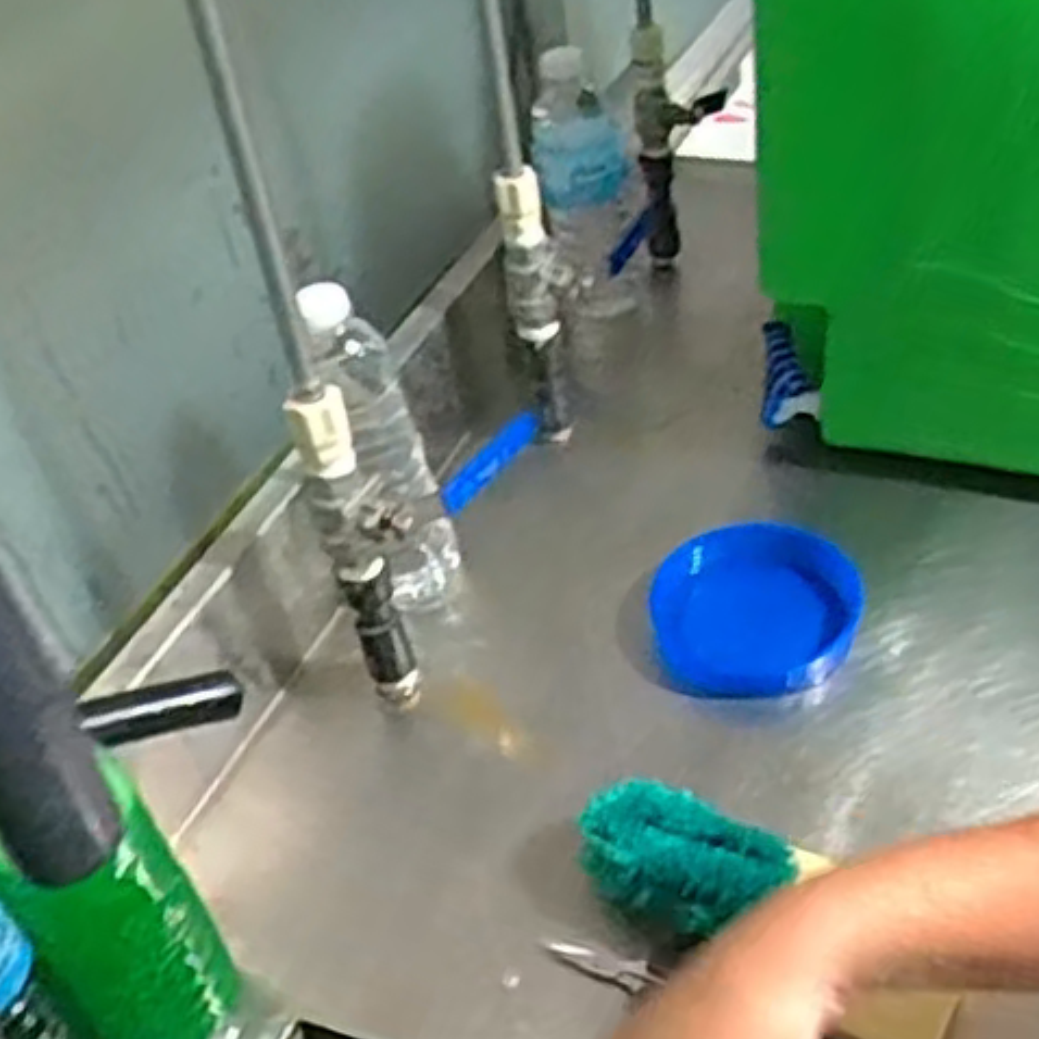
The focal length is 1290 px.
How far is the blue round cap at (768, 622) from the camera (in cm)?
77.5
